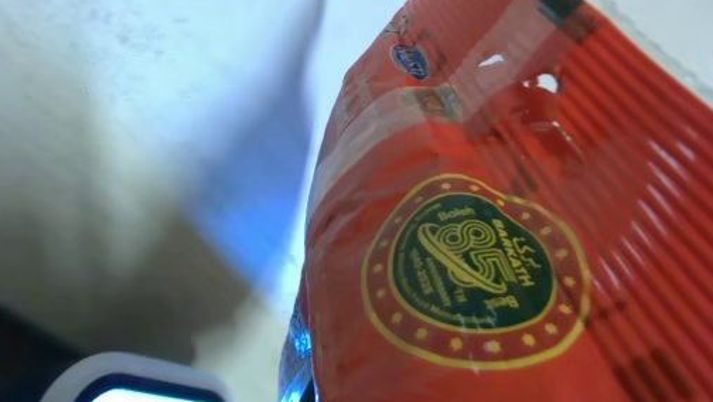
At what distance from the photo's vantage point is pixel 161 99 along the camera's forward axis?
0.566 feet

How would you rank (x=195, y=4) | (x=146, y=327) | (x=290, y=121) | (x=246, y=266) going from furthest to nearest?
(x=146, y=327), (x=246, y=266), (x=290, y=121), (x=195, y=4)

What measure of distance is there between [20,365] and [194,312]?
0.082 meters

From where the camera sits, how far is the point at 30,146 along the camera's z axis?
0.181 m

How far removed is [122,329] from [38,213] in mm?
79

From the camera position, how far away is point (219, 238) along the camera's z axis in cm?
21.2

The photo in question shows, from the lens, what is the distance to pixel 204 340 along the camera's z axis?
0.836 ft

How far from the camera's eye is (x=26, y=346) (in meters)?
0.226

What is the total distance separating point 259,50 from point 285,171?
0.051m

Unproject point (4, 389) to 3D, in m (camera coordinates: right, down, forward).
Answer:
(-0.161, 0.086, 0.210)

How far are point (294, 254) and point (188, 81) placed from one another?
91mm

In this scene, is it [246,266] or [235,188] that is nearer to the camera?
[235,188]

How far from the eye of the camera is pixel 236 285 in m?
0.230

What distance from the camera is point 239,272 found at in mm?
226

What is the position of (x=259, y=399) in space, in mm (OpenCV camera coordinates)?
(-63, 129, 295)

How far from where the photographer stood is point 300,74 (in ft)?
0.561

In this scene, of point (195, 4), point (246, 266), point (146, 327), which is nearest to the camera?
point (195, 4)

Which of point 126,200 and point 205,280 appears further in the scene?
point 205,280

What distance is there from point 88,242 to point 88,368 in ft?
0.234

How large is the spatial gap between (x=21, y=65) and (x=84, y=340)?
152 mm

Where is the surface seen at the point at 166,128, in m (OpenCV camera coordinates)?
(-0.073, -0.028, 0.179)

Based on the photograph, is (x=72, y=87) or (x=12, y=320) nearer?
(x=72, y=87)

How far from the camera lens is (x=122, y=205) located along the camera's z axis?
0.655 ft
